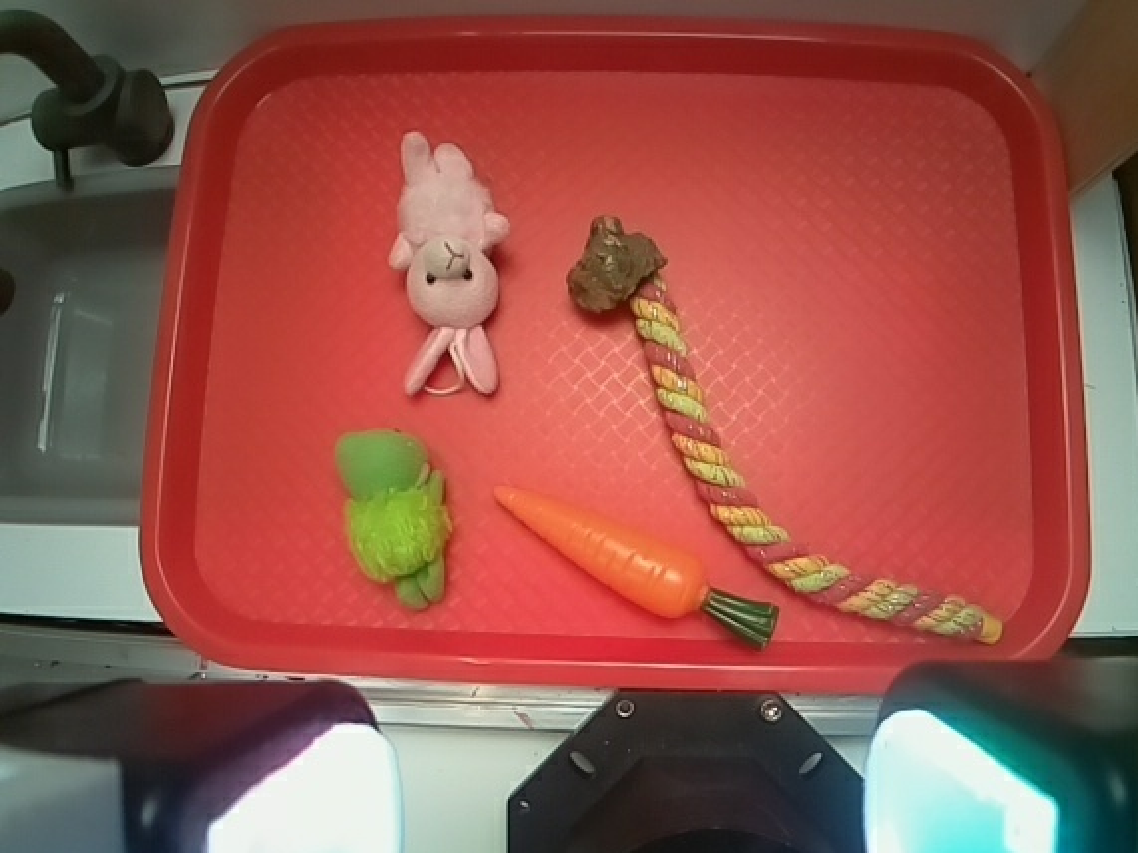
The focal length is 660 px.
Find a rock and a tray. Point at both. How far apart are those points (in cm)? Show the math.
Rock: pixel (614, 266), depth ≈ 28.4 cm
Tray: pixel (895, 242), depth ≈ 31.5 cm
Offset across the image ≈ 14.0 cm
Depth offset = 31.5 - 28.4 = 3.1 cm
Distance = √(offset across the image² + depth offset²) = √(14.0² + 3.1²) = 14.3 cm
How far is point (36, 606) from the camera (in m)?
0.34
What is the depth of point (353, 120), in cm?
33.6
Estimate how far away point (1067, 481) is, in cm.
28.9
